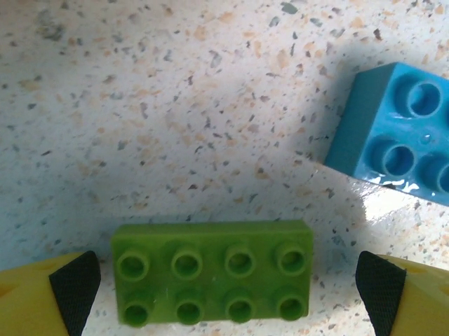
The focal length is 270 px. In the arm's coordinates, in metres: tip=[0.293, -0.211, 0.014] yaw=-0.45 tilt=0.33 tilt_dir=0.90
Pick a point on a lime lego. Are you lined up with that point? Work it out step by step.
Lime lego: pixel (210, 281)
Where the gripper would land: (228, 267)
Offset right in the image ~ -0.006 m
Offset up in the image ~ -0.001 m
Image right, in the arm's axes = (cos(yaw), sin(yaw)) = (cos(-0.45), sin(-0.45)) = (0.900, -0.435)
Image up, in the arm's axes = (-sin(yaw), cos(yaw)) = (0.435, 0.900)
Move = offset right * image right + offset up * image up = -0.006 * (0.900, -0.435) + (-0.001) * (0.435, 0.900) = (-0.006, 0.002) m
New position = tip + move = (0.293, -0.211) + (-0.006, 0.002) = (0.287, -0.209) m
Length of the move = sqrt((-0.006)**2 + 0.002**2) = 0.006 m
Lined up (within 0.02 m)? 0.006 < 0.02, so yes
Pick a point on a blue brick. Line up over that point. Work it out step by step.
Blue brick: pixel (393, 133)
Where the gripper would land: (228, 267)
Offset right in the image ~ 0.042 m
Offset up in the image ~ 0.046 m
Image right, in the arm's axes = (cos(yaw), sin(yaw)) = (cos(-0.45), sin(-0.45)) = (0.900, -0.435)
Image up, in the arm's axes = (-sin(yaw), cos(yaw)) = (0.435, 0.900)
Move = offset right * image right + offset up * image up = 0.042 * (0.900, -0.435) + 0.046 * (0.435, 0.900) = (0.058, 0.023) m
New position = tip + move = (0.293, -0.211) + (0.058, 0.023) = (0.351, -0.188) m
Length of the move = sqrt(0.058**2 + 0.023**2) = 0.062 m
Lined up before moving (within 0.02 m)? 0.062 >= 0.02, so no
